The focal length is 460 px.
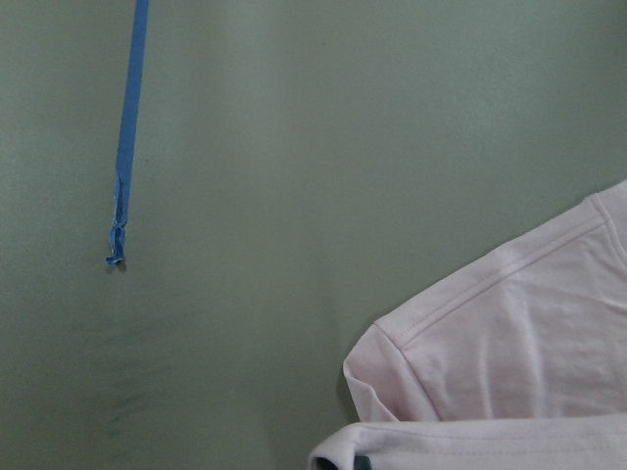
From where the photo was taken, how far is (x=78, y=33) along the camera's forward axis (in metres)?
0.306

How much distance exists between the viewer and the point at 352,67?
28.1 centimetres

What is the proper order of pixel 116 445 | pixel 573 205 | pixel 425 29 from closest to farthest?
pixel 116 445, pixel 573 205, pixel 425 29

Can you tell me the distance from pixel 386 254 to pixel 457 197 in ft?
0.164

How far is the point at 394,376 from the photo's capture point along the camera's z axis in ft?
0.709

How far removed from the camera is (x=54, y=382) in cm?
22.8

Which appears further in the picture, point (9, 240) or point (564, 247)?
point (9, 240)

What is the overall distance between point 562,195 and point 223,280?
0.609 feet

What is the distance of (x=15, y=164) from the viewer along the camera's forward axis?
0.274 meters

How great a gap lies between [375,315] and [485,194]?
89 mm

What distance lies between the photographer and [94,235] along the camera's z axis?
254 mm

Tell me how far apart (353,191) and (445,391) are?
0.112 metres

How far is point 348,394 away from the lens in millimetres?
216

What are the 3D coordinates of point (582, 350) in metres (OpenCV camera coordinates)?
(0.127, 0.053, 0.215)

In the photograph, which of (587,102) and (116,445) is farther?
(587,102)

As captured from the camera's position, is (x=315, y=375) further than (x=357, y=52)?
No

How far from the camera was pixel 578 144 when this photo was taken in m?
0.252

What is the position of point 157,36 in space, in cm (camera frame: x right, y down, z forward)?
(-10.3, -13.3, 30.0)

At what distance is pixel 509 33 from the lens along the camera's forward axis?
28.2 cm

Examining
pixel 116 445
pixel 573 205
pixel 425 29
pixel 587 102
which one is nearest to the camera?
pixel 116 445

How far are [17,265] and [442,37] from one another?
0.283 m

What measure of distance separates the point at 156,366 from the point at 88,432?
0.043 m

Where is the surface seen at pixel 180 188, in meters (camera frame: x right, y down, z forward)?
(-0.076, -0.028, 0.260)
